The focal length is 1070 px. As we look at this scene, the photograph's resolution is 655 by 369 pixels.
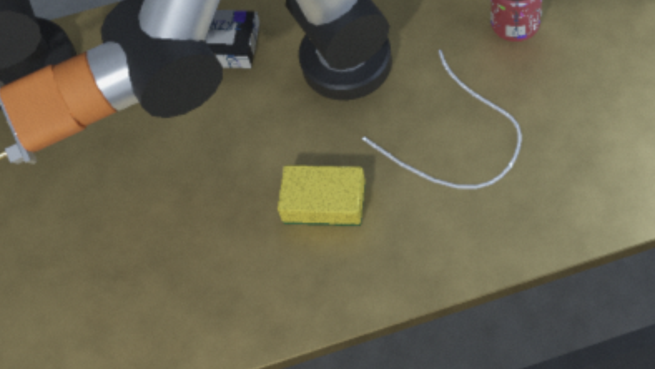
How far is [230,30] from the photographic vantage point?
153.2 cm

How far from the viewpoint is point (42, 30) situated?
1564mm

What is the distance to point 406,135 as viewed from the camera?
1.447m

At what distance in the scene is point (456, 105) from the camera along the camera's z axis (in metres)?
1.459

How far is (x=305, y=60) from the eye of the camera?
148.4 centimetres

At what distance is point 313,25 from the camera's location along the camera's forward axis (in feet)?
4.535

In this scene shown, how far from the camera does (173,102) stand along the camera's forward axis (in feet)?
3.996

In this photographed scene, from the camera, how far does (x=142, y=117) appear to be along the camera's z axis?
4.974ft
